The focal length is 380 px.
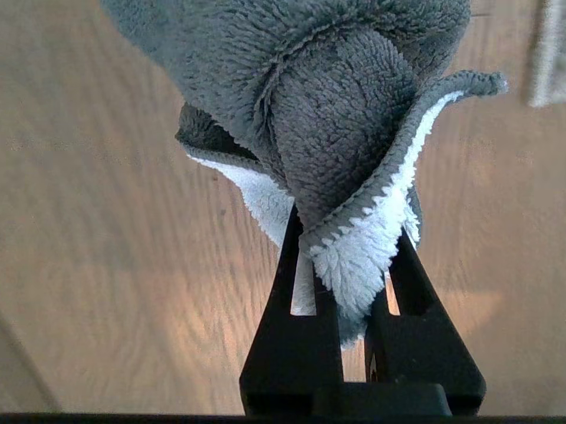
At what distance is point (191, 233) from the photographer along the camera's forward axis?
278 millimetres

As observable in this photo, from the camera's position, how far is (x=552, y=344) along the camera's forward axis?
0.334 meters

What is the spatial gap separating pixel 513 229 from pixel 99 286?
315 millimetres

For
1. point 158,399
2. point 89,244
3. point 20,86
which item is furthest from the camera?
point 158,399

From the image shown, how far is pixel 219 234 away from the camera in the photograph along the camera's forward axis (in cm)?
27.9

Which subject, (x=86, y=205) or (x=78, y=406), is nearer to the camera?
(x=86, y=205)

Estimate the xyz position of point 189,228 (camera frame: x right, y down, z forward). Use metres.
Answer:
(-0.066, 0.012, 0.276)

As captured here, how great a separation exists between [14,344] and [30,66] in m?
0.234

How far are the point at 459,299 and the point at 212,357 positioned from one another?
218mm

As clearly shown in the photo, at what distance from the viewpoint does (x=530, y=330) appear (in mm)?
326

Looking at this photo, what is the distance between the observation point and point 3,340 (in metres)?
0.326

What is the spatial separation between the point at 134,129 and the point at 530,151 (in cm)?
25.3

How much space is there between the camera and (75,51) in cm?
21.9

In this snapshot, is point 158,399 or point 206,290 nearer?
point 206,290

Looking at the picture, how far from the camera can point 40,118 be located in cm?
23.8

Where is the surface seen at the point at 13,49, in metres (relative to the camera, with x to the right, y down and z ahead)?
(-0.147, -0.088, 0.219)

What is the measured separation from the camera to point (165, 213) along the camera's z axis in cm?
27.0

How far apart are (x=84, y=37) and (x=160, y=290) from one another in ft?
0.589

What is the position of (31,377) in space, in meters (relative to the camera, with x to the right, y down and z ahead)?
(-0.222, 0.147, 0.350)

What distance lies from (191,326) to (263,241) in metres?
0.105

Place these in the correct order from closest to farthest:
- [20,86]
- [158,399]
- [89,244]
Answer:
1. [20,86]
2. [89,244]
3. [158,399]

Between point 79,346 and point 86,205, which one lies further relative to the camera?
point 79,346

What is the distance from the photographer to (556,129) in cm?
23.6
